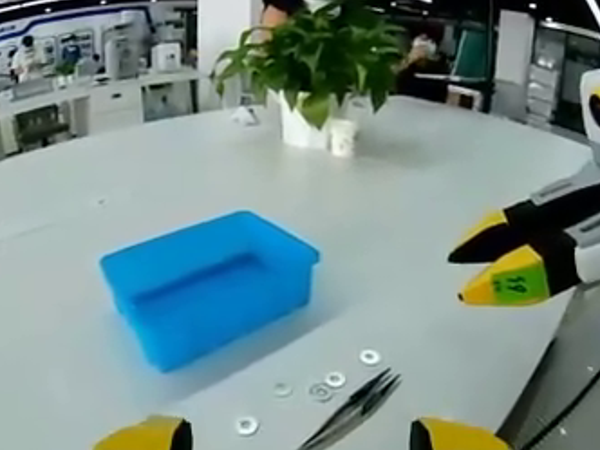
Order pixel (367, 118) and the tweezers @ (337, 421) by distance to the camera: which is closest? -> tweezers @ (337, 421)
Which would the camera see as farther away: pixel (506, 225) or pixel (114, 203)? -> pixel (114, 203)
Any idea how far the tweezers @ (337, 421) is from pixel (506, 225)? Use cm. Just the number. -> 17.0
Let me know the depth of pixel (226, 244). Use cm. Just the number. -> 39.7
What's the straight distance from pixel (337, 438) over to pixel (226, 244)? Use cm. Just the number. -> 23.6
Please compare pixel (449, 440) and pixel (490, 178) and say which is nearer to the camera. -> pixel (449, 440)
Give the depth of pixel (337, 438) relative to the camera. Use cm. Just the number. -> 21.9
